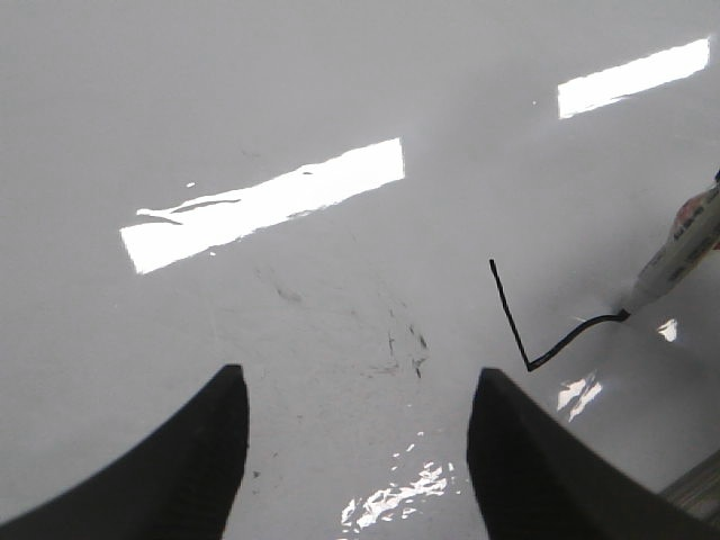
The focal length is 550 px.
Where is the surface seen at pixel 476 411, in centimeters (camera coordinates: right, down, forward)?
(2.2, 3.2, 10.8)

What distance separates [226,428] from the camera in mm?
94

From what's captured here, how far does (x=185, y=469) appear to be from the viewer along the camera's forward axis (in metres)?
0.075

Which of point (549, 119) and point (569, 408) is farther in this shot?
point (549, 119)

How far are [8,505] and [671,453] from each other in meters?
0.277

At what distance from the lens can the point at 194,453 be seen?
79mm

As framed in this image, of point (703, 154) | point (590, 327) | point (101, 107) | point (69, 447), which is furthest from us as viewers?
point (703, 154)

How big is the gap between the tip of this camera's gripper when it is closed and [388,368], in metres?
0.131

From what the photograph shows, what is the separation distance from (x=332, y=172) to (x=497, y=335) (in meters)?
0.113

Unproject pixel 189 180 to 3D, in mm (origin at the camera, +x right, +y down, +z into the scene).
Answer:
(-78, -31, 254)

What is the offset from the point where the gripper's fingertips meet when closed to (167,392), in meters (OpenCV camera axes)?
(-0.075, 0.023, 0.102)

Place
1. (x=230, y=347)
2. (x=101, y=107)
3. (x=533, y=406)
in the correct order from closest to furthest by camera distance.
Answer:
(x=533, y=406)
(x=230, y=347)
(x=101, y=107)

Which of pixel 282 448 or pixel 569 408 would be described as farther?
pixel 569 408

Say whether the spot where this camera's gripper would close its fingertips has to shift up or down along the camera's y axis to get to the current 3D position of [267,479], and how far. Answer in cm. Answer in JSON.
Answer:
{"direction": "down", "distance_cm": 5.6}

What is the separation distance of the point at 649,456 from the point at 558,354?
0.060 meters

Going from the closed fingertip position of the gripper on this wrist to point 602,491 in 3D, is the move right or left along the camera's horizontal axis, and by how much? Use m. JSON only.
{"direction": "right", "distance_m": 0.032}

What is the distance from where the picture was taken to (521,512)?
0.085 m

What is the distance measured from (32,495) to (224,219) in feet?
0.412

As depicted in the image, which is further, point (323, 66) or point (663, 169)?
point (663, 169)

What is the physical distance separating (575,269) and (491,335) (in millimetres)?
65

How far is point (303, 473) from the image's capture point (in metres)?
0.219

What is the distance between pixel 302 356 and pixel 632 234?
0.199 metres

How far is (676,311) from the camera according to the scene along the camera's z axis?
0.298 meters

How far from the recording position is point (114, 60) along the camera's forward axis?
26.6cm

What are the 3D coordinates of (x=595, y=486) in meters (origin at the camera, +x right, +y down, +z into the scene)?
(0.031, 0.032, 0.074)

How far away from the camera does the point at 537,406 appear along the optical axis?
0.318ft

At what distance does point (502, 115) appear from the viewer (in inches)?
12.61
